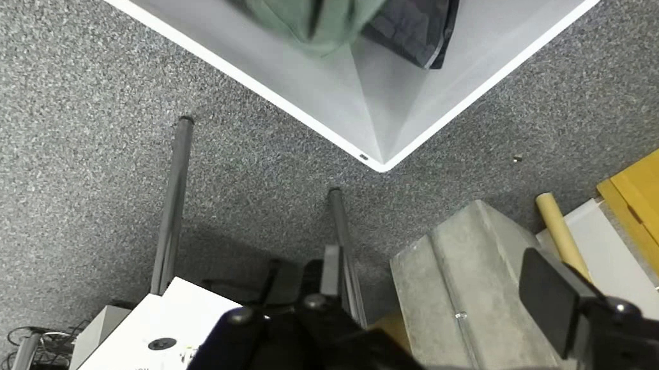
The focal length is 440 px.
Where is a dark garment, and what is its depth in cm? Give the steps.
Pixel: (409, 27)
Endpoints: (380, 8), (453, 31)
Size in pixels = sqrt((453 - 380)^2 + (31 - 8)^2) = 77 px
Real size: about 12.7 cm
Depth = focal length * real size / size in pixels = 440 * 12.7 / 77 = 72.6 cm
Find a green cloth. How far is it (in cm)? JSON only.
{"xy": [316, 10], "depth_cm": 70.3}
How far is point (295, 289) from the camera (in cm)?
240.2
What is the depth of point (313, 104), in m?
0.66
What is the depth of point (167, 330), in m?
1.07
